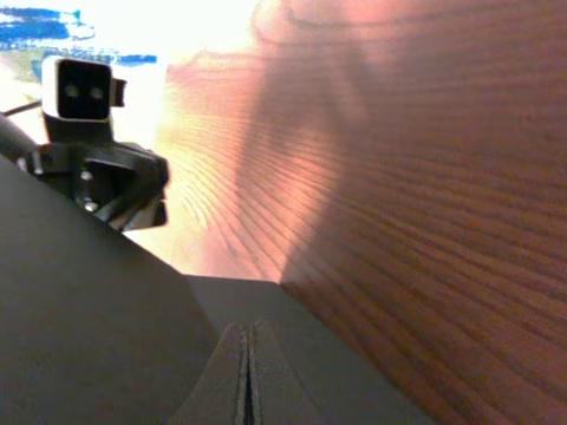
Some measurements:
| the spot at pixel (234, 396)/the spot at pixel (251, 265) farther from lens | the spot at pixel (251, 265) |
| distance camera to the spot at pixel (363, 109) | 24.6 centimetres |
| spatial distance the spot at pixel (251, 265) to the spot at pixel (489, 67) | 24.3 centimetres |
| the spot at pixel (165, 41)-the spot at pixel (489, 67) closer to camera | the spot at pixel (489, 67) |
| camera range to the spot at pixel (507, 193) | 16.5 centimetres |
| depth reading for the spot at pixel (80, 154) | 24.6 centimetres |
